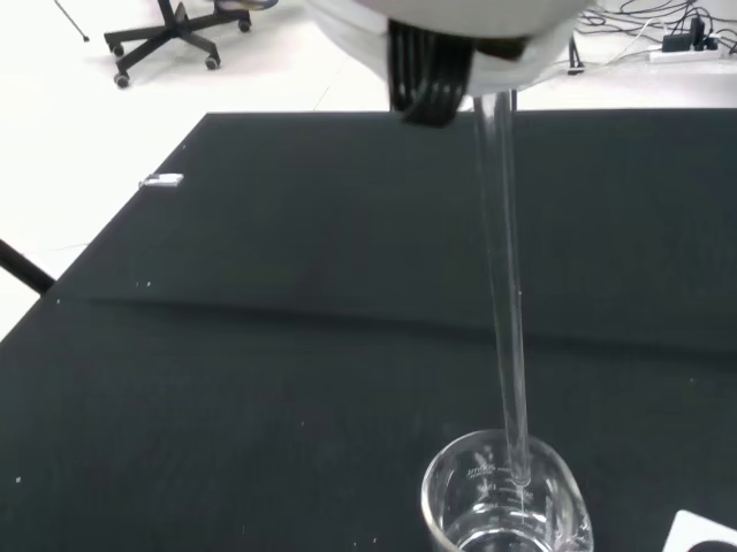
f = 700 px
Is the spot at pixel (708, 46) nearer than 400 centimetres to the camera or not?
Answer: Yes
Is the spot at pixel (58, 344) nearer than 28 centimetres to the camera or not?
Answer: No
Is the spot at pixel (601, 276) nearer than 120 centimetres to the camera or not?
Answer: Yes
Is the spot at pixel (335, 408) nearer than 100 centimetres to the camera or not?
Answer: Yes
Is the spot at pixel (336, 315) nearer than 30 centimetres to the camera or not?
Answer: No
